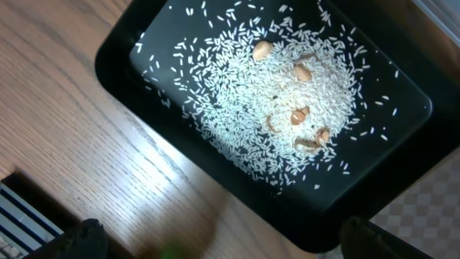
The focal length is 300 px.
Query: I need to know whether the black tray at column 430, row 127 is less than 10 centimetres from the hand's fingertips. True or false?
Result: false
